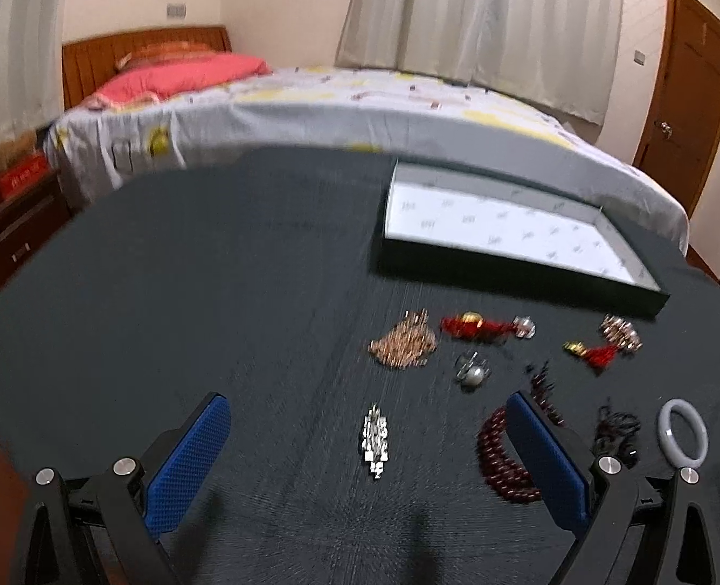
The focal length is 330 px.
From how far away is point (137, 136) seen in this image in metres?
0.698

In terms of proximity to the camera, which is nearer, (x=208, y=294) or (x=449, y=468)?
(x=449, y=468)

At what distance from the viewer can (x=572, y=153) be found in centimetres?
54.6

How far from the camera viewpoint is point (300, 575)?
0.108m

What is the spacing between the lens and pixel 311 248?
0.300 metres

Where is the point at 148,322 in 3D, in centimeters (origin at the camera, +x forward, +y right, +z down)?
(21.8, -16.3, 2.2)

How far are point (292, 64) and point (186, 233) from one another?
2.031 metres

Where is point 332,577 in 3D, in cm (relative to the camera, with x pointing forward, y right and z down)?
(10.9, -1.4, 12.8)

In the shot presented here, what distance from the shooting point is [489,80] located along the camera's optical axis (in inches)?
60.32

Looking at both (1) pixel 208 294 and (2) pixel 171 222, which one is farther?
(2) pixel 171 222

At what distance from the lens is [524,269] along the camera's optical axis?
0.265 meters

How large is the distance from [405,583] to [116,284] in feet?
1.042

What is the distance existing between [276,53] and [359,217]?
2.082m

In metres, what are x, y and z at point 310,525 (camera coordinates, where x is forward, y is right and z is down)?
(0.129, -0.024, 0.111)

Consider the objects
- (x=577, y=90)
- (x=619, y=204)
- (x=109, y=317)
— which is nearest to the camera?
(x=109, y=317)

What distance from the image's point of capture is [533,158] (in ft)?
1.878

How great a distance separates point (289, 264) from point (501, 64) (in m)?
1.927

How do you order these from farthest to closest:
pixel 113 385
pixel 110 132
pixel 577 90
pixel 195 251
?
pixel 577 90 > pixel 110 132 > pixel 195 251 > pixel 113 385

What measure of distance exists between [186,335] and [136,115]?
0.869 metres

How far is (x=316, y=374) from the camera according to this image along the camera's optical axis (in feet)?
0.653

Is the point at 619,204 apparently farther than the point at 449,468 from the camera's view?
Yes

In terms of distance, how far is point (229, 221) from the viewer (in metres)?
0.330

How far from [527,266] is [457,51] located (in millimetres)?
1834
